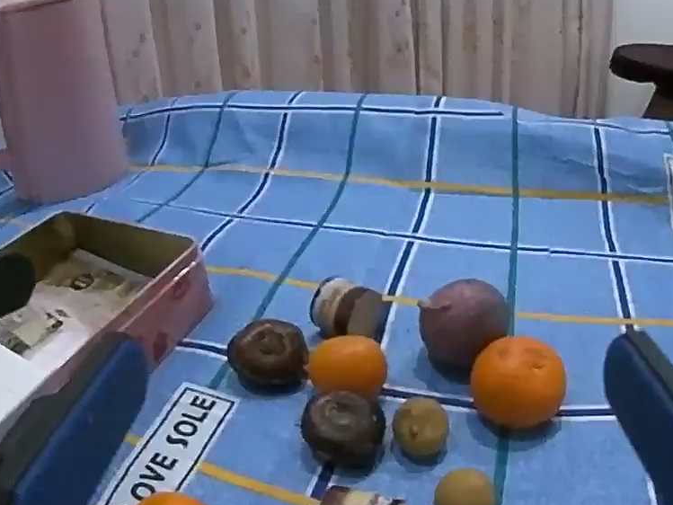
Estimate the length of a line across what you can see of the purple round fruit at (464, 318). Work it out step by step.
True span ≈ 4.8 cm
Edges: (427, 351), (497, 290)
Span in the image = sqrt((497 - 427)^2 + (351 - 290)^2) = 93 px
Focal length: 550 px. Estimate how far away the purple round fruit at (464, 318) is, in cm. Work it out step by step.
Depth = focal length * true span / span in the image = 550 * 4.8 / 93 = 28.4 cm
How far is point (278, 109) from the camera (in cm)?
56.5
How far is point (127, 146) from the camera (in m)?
0.614
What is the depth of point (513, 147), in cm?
47.7
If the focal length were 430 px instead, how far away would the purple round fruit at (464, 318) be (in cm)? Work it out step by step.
Depth = focal length * true span / span in the image = 430 * 4.8 / 93 = 22.2 cm
